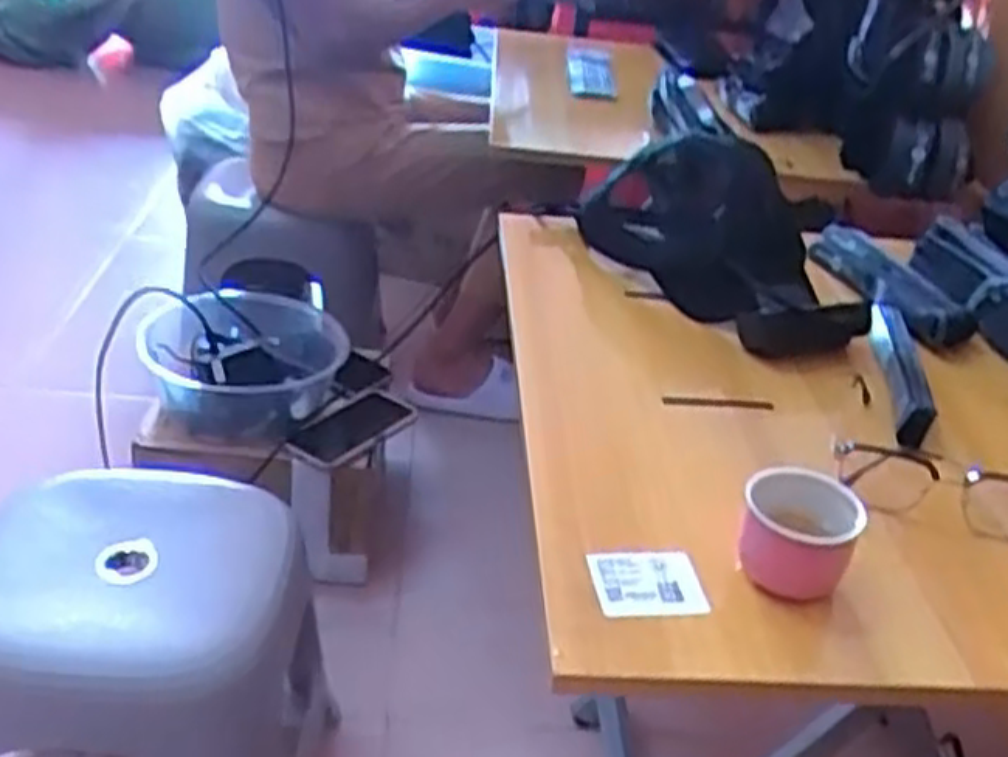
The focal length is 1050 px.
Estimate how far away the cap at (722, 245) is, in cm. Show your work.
Opposite edges: (626, 159), (866, 334)
Physical size ≈ 24.9 cm
Apparent size = √((866 - 626)² + (334 - 159)²) = 297 px
Distance from the camera = focal length · physical size / apparent size = 1050 · 24.9 / 297 = 88.0 cm
